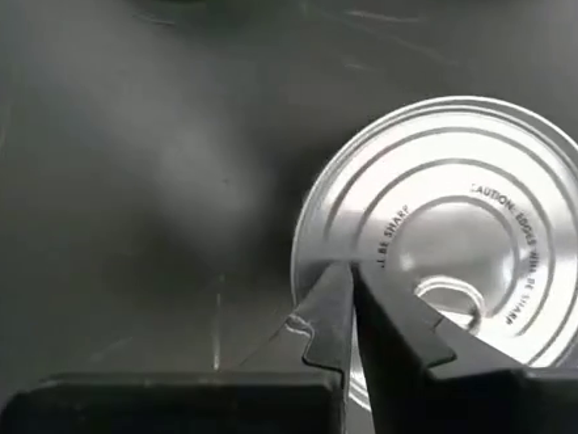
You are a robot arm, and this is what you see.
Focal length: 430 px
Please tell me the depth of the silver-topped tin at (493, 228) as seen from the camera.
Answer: ~124 mm
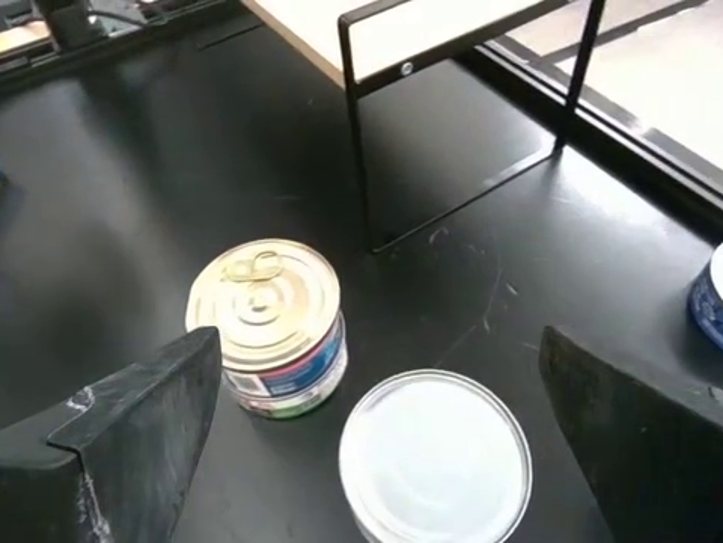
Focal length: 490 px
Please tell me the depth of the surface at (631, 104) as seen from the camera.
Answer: ~1747 mm
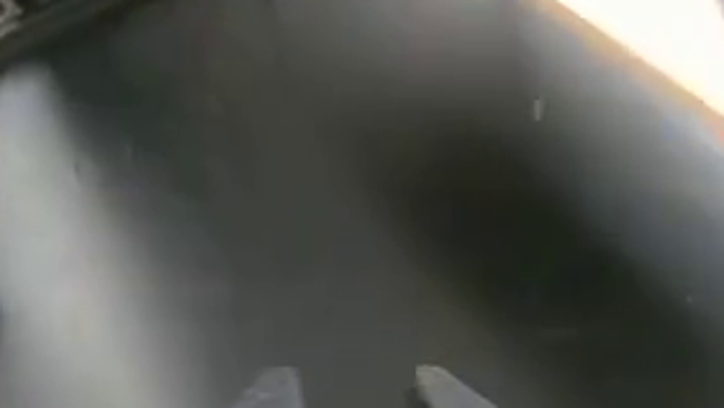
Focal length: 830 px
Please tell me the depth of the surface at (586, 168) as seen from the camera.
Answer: ~439 mm
